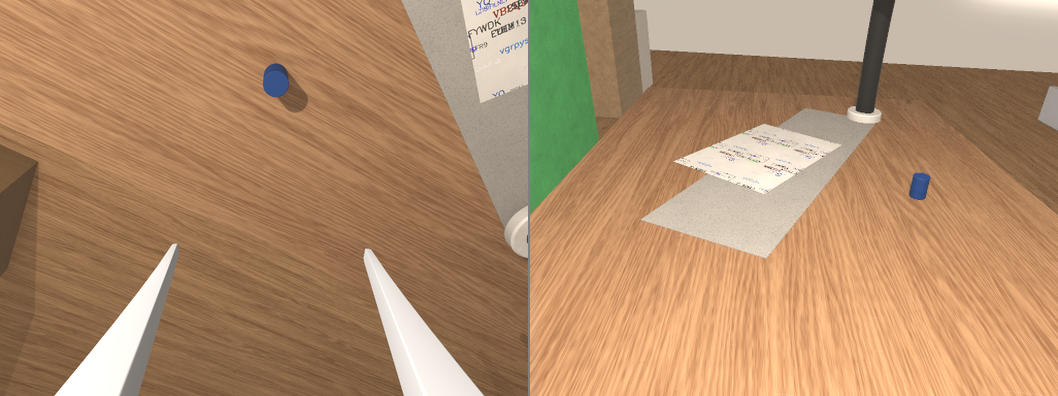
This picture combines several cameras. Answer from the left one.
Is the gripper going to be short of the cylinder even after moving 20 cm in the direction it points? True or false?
True
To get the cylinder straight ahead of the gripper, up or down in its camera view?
Up
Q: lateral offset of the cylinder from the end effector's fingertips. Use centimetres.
Right by 0.7 cm
